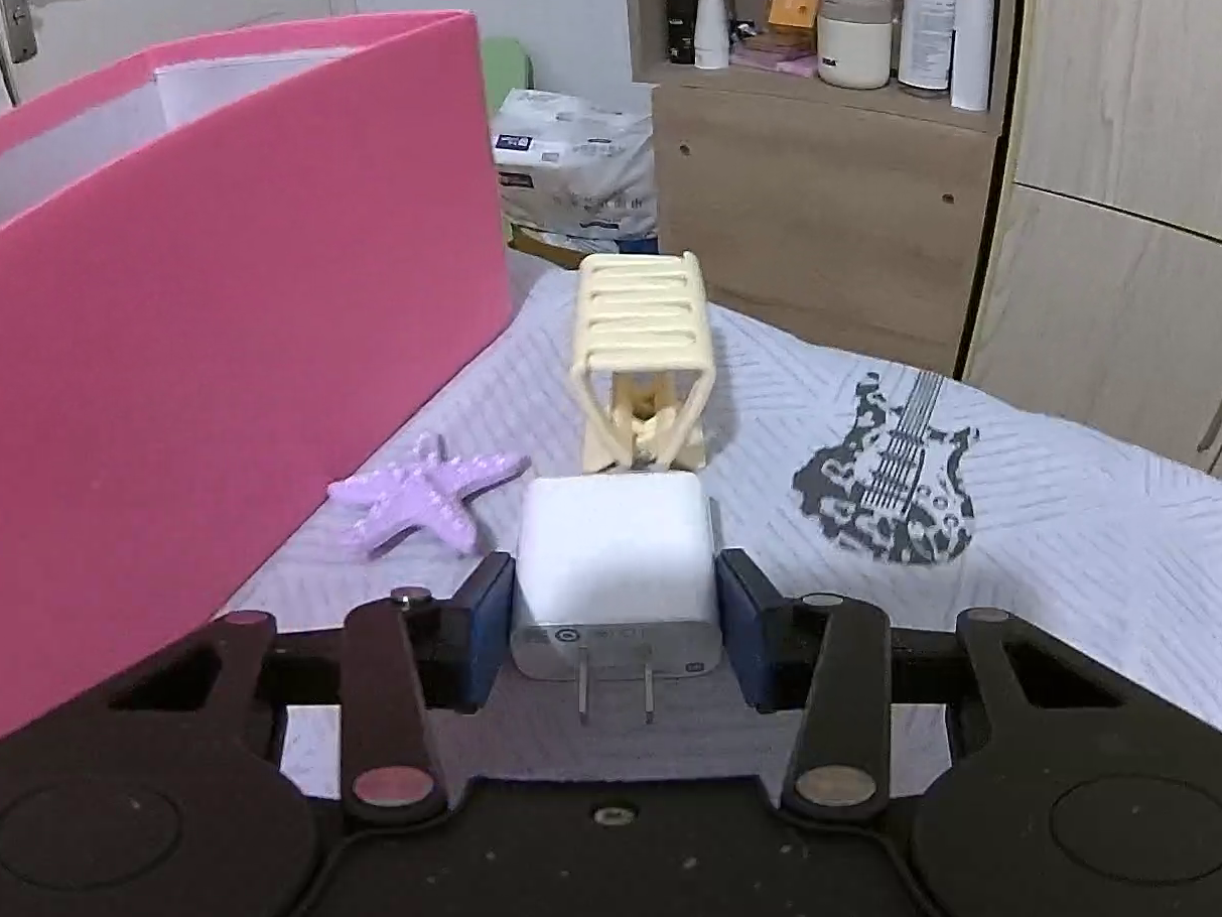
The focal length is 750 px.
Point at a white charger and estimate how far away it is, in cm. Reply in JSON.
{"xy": [618, 555], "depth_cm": 12.4}
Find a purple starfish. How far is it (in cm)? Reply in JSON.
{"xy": [422, 492], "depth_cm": 18.6}
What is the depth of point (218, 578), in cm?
16.5
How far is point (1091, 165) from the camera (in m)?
0.664
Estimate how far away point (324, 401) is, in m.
0.191
